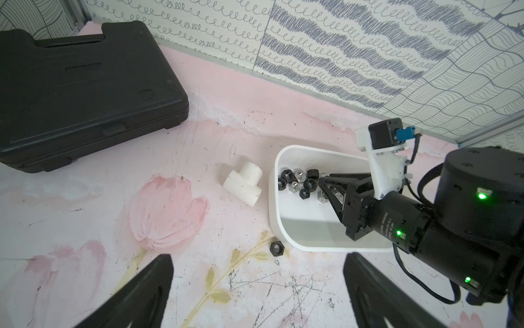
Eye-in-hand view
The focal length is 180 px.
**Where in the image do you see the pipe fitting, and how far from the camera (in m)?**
(x=244, y=183), 0.314 meters

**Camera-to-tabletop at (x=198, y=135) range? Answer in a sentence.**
The camera is separated from the tabletop at (x=198, y=135) by 0.353 meters.

